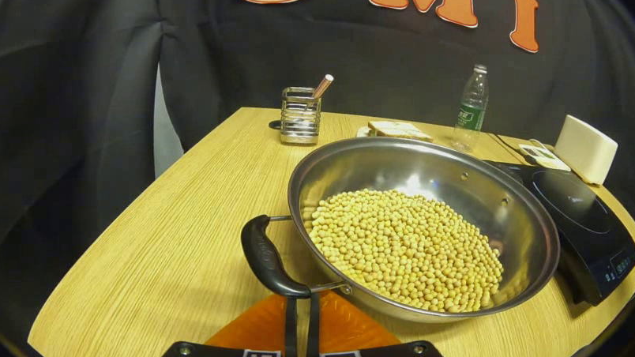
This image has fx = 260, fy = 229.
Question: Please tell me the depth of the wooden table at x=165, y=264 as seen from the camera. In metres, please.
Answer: About 0.204 metres from the camera.

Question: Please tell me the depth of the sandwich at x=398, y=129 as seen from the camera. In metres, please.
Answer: About 0.502 metres from the camera.

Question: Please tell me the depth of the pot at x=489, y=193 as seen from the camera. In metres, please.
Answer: About 0.292 metres from the camera.

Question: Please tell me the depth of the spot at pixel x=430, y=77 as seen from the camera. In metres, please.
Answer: About 0.662 metres from the camera.

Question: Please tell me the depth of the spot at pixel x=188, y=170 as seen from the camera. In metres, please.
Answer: About 0.363 metres from the camera.

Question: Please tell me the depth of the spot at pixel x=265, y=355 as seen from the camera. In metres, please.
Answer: About 0.074 metres from the camera.

